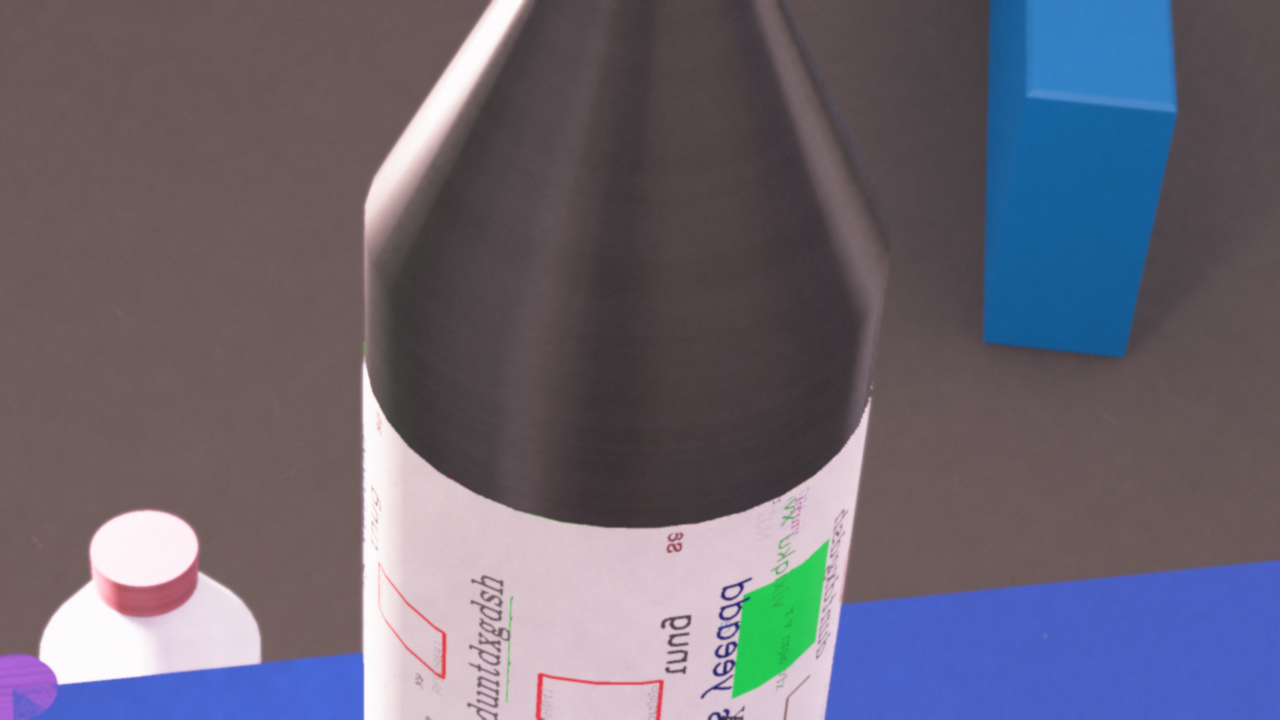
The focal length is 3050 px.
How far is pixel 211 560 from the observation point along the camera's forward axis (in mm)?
1959

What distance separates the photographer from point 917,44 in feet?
7.997

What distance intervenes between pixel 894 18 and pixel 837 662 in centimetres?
194.6

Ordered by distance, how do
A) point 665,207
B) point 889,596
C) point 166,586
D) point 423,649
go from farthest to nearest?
point 889,596
point 166,586
point 423,649
point 665,207

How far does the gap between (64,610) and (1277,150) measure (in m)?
1.620

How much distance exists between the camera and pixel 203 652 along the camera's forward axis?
881mm

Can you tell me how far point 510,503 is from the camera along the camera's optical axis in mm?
388

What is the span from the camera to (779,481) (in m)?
0.391

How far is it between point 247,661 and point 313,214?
4.449 ft

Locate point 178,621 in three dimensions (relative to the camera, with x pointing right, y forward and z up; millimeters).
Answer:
(-133, 876, -75)

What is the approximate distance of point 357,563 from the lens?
1.965 metres

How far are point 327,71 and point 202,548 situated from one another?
52.8 centimetres

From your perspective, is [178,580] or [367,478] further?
[178,580]

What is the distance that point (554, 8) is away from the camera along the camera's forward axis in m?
0.364

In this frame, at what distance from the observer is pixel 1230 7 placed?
8.212 ft

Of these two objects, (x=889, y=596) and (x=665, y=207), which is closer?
(x=665, y=207)

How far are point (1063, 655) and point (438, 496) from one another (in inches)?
7.69

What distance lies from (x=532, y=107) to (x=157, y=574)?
1.711 ft

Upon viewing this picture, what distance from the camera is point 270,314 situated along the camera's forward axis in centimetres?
214.4

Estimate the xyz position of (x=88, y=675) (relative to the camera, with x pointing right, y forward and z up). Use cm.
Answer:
(-15.9, 87.8, -9.1)

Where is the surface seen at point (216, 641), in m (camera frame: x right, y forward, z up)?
(-0.123, 0.885, -0.082)

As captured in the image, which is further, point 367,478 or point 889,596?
point 889,596

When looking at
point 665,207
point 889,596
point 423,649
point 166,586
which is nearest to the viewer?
point 665,207
